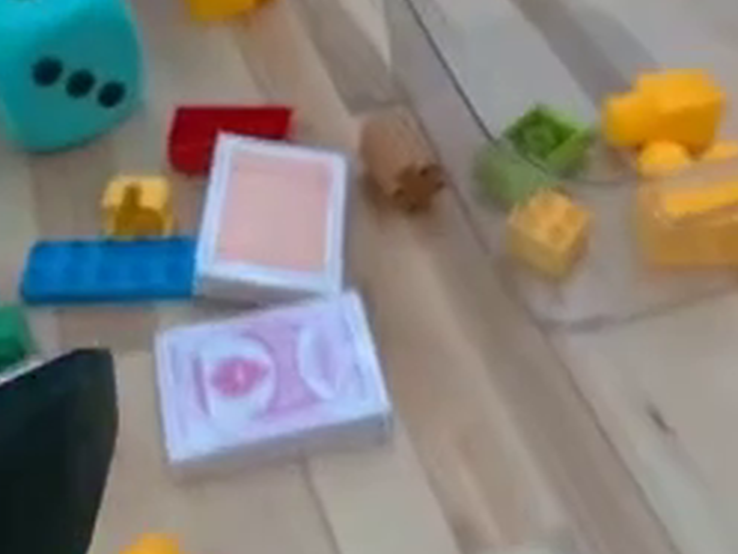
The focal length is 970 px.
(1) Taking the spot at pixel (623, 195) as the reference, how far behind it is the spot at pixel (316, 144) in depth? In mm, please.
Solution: around 156 mm
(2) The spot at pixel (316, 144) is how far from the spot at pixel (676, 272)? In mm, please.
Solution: around 206 mm
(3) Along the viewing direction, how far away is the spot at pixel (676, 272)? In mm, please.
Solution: around 436 mm
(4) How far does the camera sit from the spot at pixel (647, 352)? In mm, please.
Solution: around 439 mm
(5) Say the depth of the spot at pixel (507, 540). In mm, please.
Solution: around 385 mm
